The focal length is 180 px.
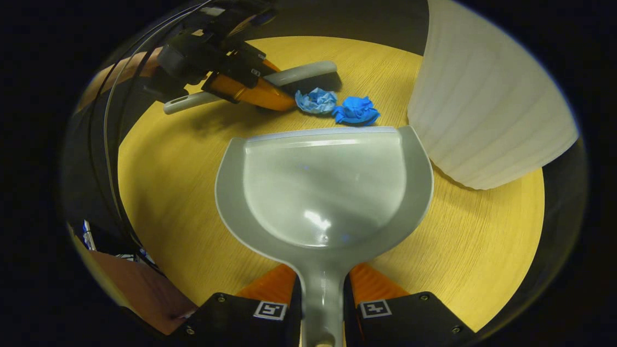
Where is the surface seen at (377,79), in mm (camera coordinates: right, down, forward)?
(122, -200, 274)

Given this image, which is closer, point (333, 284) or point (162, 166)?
point (333, 284)

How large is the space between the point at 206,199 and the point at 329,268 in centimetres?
20.6

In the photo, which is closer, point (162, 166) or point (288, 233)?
point (288, 233)

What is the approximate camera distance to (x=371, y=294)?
7.8cm

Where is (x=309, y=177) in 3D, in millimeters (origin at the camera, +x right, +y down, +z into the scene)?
(1, 5, 185)

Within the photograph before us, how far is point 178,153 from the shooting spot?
0.947 feet

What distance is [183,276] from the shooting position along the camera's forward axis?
0.19 meters

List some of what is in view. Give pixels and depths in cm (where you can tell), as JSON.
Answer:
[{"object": "dustpan", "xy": [325, 184], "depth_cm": 18.0}, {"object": "desk", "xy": [473, 244]}, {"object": "darker blue wad", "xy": [356, 111]}, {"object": "light blue wad", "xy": [316, 100]}, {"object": "white ribbed garbage bin", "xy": [484, 112]}]

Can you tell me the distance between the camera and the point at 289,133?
203 millimetres

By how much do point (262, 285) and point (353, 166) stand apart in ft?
0.48

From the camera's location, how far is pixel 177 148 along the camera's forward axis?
29.7 cm

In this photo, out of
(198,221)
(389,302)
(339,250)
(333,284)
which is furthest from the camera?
(198,221)

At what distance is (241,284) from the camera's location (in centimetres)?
16.7

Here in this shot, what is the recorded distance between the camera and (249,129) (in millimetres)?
266

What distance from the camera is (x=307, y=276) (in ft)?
0.35

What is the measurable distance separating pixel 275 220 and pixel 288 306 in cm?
10.8

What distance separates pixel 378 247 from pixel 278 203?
10.7 cm
